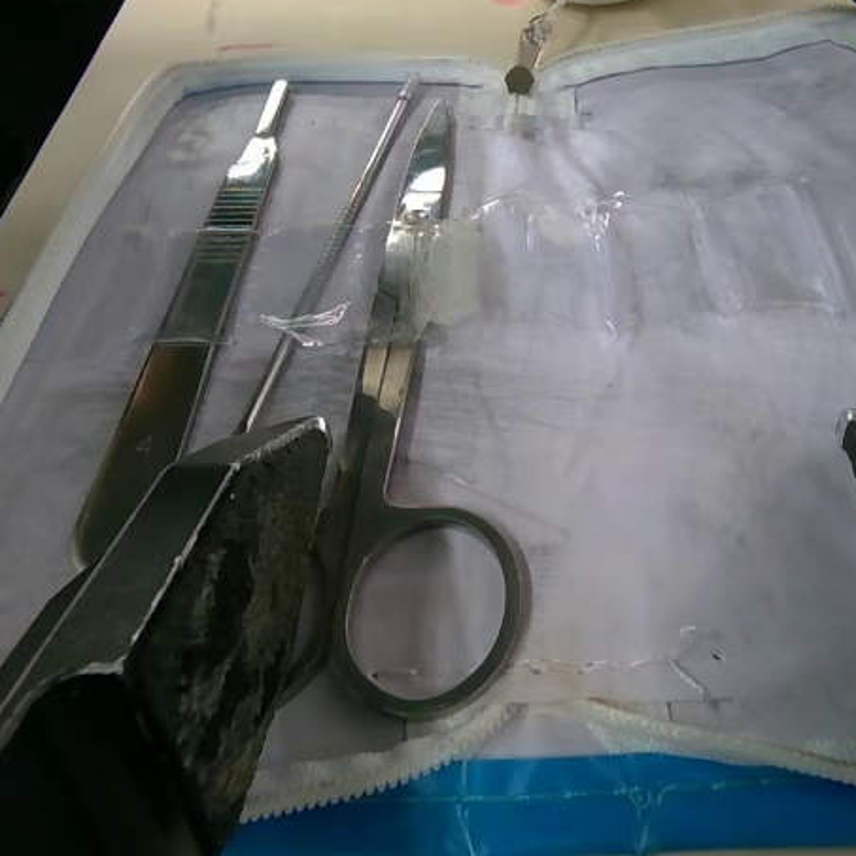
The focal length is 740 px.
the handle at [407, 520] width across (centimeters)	2.4
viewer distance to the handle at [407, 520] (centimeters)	10.2
